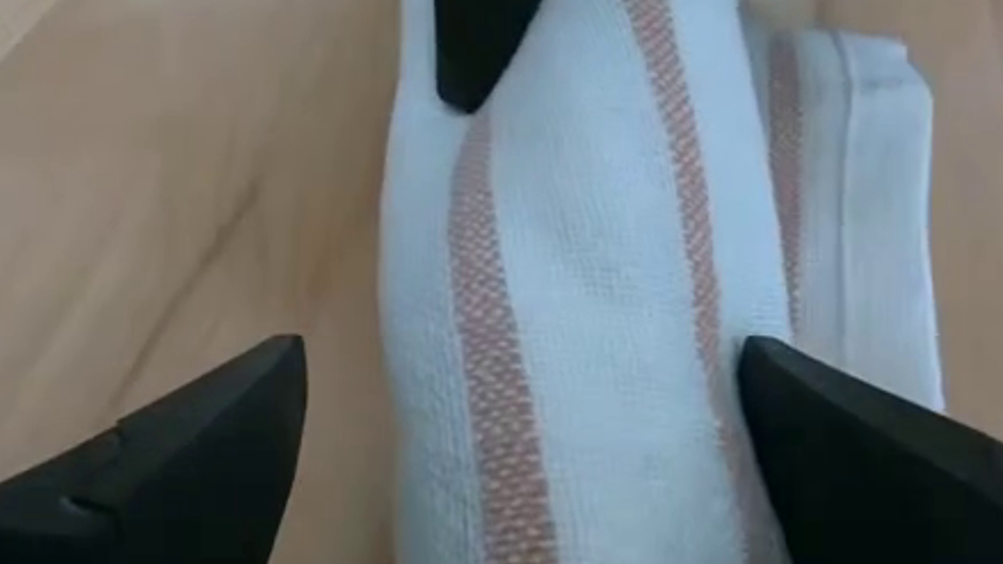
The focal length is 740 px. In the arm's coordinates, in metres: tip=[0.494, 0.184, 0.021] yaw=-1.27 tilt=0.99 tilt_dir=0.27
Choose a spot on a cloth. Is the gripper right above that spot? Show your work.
Cloth: at (663, 211)
Spot straight below the gripper: (530, 365)
Offset right in the picture ~ 0.018 m
Offset up in the picture ~ 0.017 m
Picture right, in the arm's axes = (cos(yaw), sin(yaw)) = (cos(-1.27), sin(-1.27)) = (0.296, -0.955)
Picture up, in the arm's axes = (-sin(yaw), cos(yaw)) = (0.955, 0.296)
Move = offset right * picture right + offset up * picture up = 0.018 * (0.296, -0.955) + 0.017 * (0.955, 0.296) = (0.022, -0.012) m
New position = tip + move = (0.494, 0.184) + (0.022, -0.012) = (0.516, 0.172) m
Length of the move = sqrt(0.022**2 + (-0.012)**2) = 0.025 m
Lined up (within 0.02 m)? 0.025 >= 0.02, so no
